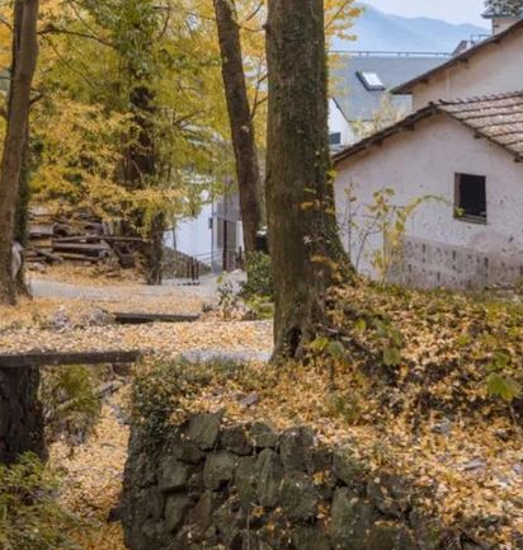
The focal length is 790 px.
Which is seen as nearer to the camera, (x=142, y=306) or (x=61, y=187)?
(x=142, y=306)

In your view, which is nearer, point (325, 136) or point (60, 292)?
point (325, 136)

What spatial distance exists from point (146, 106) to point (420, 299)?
12140mm

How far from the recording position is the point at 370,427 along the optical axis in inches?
208

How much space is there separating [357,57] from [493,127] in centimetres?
2435

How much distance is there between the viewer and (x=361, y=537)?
4737 mm

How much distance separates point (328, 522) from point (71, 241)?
638 inches

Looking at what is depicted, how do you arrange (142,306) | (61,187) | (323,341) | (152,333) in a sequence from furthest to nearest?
(61,187) > (142,306) > (152,333) > (323,341)

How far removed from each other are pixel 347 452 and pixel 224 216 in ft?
72.5

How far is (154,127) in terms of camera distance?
16956mm

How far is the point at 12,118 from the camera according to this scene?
10636mm

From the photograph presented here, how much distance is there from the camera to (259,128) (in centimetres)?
1572

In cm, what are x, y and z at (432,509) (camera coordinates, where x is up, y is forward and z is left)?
(-121, 441, -88)

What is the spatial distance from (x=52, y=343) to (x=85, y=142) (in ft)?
25.0

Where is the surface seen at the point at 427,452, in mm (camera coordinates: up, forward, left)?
(-1017, 4875, -957)

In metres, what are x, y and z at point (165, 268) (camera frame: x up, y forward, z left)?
(0.21, 22.04, 2.69)

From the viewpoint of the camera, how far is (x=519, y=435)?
5025 millimetres

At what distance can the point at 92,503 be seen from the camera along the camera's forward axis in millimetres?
7584

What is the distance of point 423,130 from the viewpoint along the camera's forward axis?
43.9 ft

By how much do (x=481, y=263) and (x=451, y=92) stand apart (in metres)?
4.60

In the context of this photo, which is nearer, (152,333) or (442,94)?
(152,333)

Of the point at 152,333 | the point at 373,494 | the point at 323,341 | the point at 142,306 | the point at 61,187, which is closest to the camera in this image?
the point at 373,494

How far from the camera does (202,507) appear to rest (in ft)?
19.8
